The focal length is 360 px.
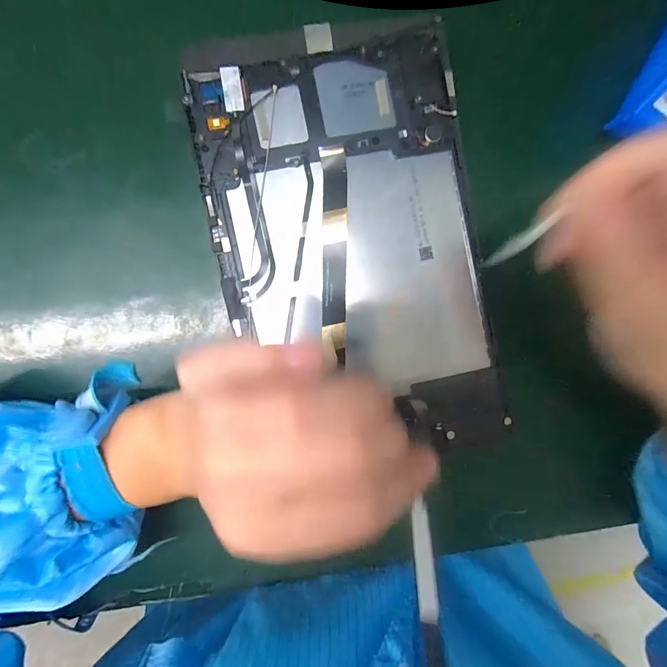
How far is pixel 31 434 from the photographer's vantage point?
0.170m

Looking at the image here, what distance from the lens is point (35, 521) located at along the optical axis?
0.496 feet

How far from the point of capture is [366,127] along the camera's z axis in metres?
0.208

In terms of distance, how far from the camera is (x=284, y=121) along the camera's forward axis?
20.5cm

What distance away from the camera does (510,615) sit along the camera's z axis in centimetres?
21.5

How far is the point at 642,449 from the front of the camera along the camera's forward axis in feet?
0.742

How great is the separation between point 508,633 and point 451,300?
19.4cm

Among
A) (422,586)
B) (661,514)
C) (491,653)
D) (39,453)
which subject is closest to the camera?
(422,586)

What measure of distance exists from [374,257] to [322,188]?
0.050m

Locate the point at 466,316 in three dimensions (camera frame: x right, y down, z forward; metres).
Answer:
(0.081, -0.011, 0.217)

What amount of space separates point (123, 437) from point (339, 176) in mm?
178

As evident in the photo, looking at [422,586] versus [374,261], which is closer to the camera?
[422,586]

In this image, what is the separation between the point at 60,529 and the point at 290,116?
0.773 ft

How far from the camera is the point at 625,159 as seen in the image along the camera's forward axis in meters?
0.131

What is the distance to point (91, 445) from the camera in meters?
0.161

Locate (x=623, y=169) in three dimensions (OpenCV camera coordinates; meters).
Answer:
(0.107, -0.060, 0.133)

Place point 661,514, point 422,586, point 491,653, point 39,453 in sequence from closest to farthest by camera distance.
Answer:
1. point 422,586
2. point 39,453
3. point 491,653
4. point 661,514

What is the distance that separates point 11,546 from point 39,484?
23 mm

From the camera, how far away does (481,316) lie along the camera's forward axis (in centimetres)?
21.9

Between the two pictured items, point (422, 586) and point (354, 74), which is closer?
point (422, 586)

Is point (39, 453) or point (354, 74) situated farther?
point (354, 74)

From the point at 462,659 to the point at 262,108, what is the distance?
0.323 m

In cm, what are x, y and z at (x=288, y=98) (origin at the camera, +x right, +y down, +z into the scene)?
(-2.6, -13.4, 20.4)
